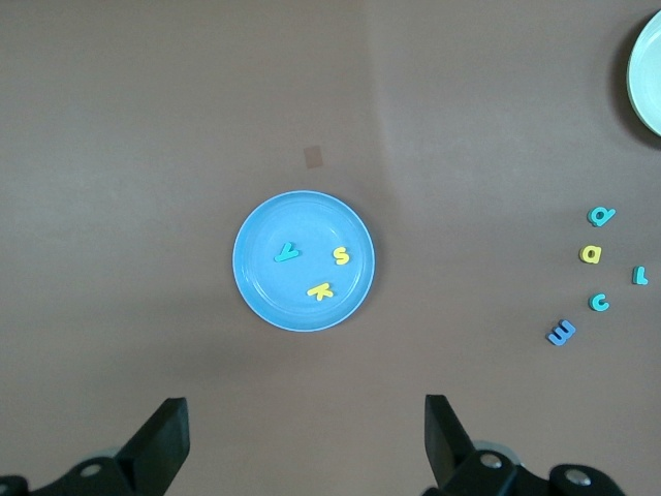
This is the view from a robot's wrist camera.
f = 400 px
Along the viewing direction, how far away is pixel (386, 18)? 54.6 centimeters
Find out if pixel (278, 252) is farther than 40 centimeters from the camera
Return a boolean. true
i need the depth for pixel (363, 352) 59.1 centimeters
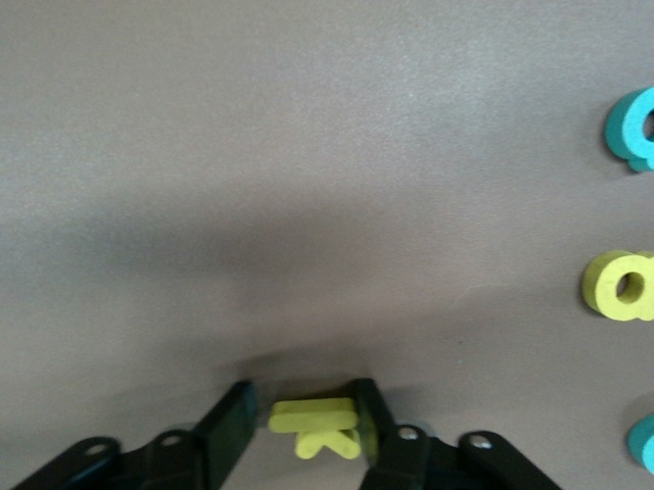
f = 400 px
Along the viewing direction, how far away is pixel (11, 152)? 12.9 centimeters
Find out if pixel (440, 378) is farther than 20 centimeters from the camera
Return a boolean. false
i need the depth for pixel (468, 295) 14.4 centimeters
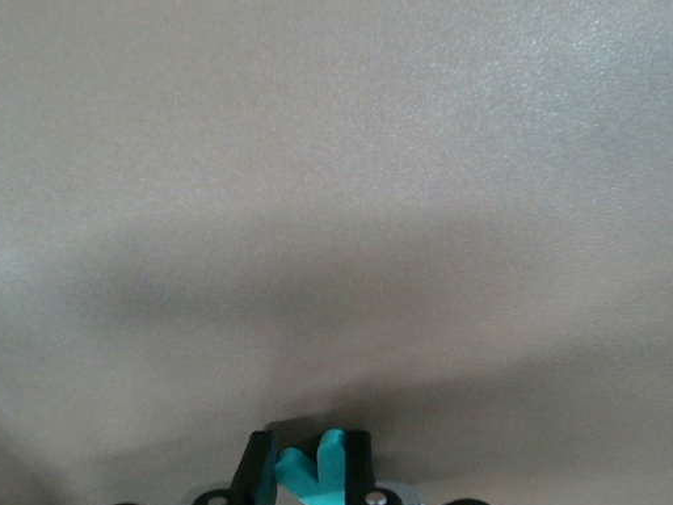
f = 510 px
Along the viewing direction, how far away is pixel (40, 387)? 16.0 centimeters
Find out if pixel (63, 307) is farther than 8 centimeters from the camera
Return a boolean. true
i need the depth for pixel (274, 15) 13.8 centimeters
